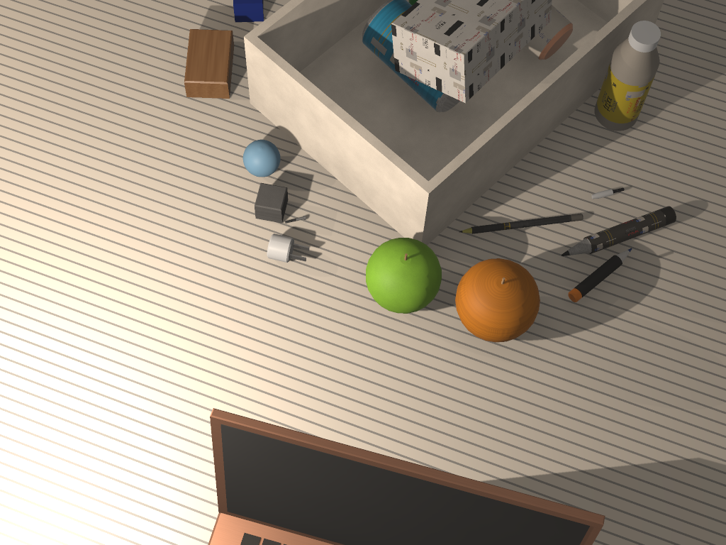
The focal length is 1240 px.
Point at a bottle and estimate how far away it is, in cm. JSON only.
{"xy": [629, 77], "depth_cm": 128.2}
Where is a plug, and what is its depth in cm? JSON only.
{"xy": [606, 193], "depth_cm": 132.5}
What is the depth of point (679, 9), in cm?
144.7
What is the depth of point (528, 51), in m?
1.41
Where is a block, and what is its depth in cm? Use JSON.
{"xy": [209, 64], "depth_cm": 135.7}
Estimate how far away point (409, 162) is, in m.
1.34
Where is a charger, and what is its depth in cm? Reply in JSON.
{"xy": [283, 248], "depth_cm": 126.3}
